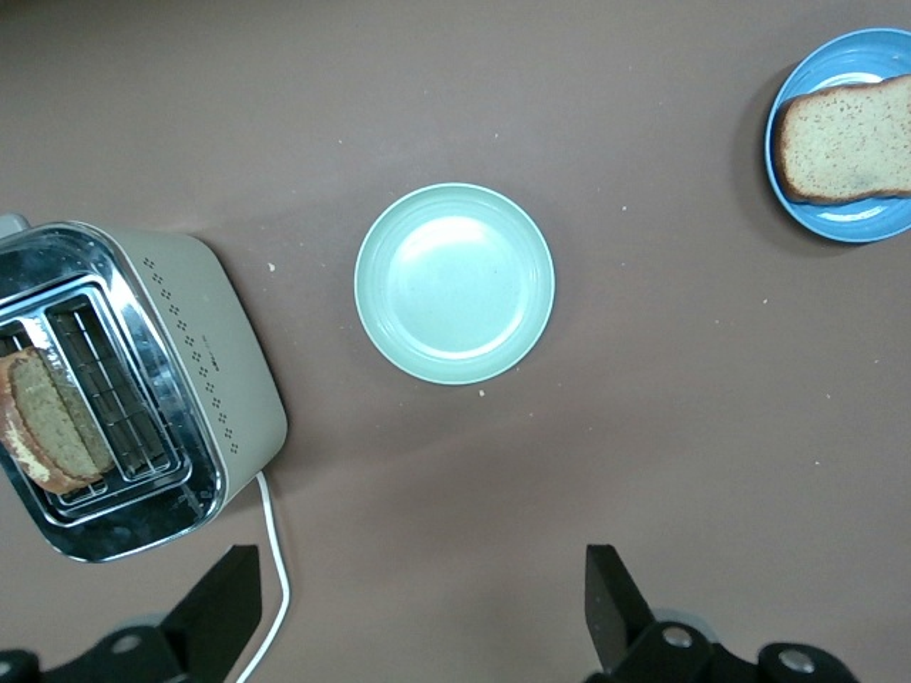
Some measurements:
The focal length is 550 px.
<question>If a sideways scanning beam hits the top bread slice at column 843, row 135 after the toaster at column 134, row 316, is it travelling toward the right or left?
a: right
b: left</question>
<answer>a</answer>
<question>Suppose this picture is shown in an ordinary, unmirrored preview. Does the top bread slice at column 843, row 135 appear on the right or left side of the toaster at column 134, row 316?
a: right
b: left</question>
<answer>a</answer>
